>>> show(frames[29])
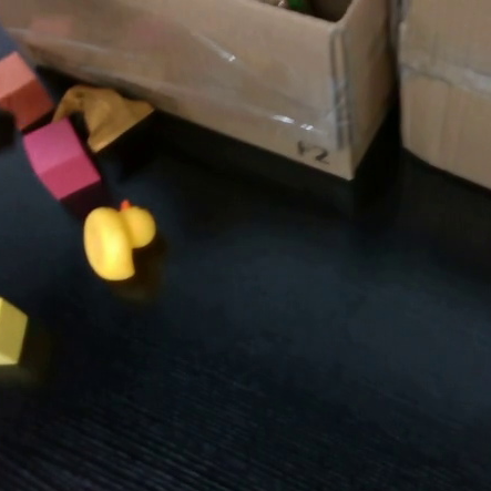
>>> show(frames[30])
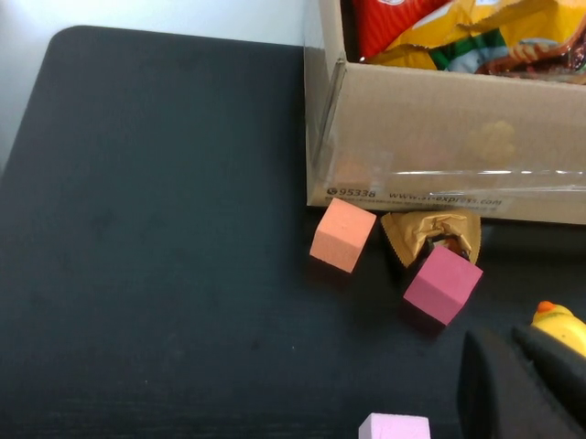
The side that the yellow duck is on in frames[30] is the right.
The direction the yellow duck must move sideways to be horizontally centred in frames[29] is right.
